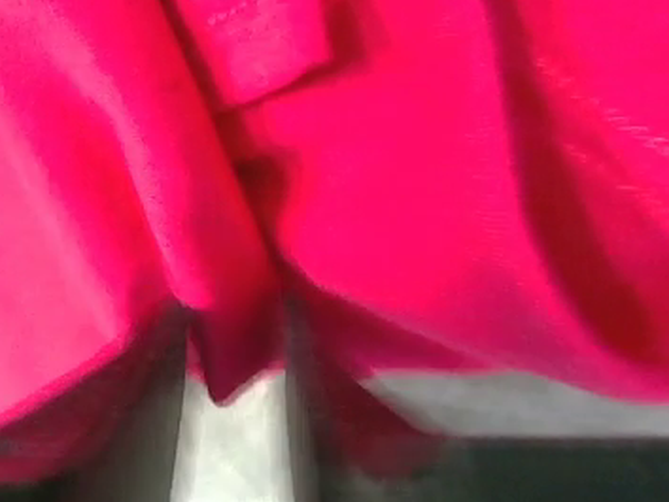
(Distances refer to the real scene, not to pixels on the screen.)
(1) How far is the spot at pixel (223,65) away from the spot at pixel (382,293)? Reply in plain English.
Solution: The direct distance between the spot at pixel (223,65) and the spot at pixel (382,293) works out to 4.9cm.
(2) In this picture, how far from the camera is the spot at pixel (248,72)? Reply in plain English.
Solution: Relative to the camera, the spot at pixel (248,72) sits at a depth of 12.9cm.
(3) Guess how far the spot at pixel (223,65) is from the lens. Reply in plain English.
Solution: The spot at pixel (223,65) lies at roughly 13.1cm from the camera.
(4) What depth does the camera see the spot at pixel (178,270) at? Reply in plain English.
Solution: The z-distance from the camera to the spot at pixel (178,270) is 13.8cm.
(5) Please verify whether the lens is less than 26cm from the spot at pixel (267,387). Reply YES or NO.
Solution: YES.
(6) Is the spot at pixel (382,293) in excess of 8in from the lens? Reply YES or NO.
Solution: NO.
